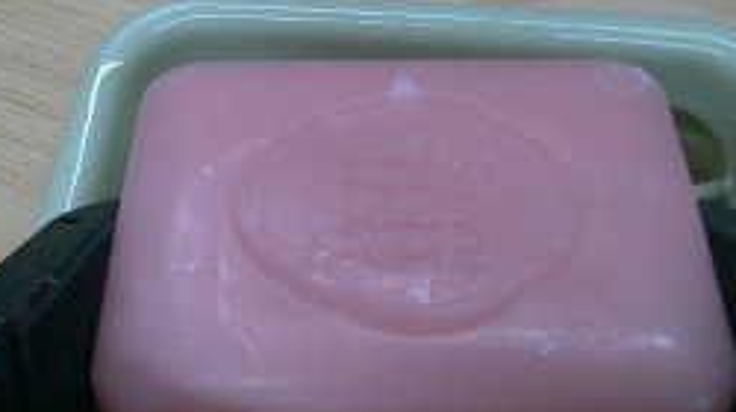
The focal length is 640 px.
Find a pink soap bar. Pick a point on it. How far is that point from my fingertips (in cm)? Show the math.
Where the fingertips would meet: at (396, 245), depth ≈ 11.2 cm
Pink soap bar: at (413, 278), depth ≈ 7.3 cm
Ahead = object depth − fingertip depth = 7.3 − 11.2 = -3.9 cm
Right of the fingertips ≈ -0.1 cm
Down from the fingertips ≈ 0.1 cm
Straight-line distance = √(ahead² + right² + down²) = √((-3.9)² + (-0.1)² + 0.1²) = 3.9 cm
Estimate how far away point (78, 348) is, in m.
0.072
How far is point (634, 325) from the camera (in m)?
0.068
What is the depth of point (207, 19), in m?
0.114
